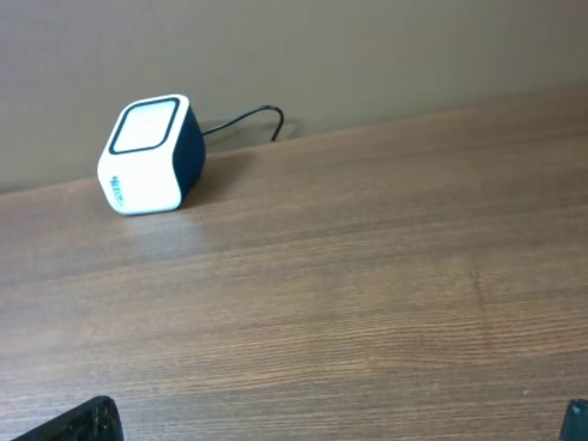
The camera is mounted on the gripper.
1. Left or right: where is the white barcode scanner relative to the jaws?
left
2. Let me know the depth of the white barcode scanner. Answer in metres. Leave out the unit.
0.468
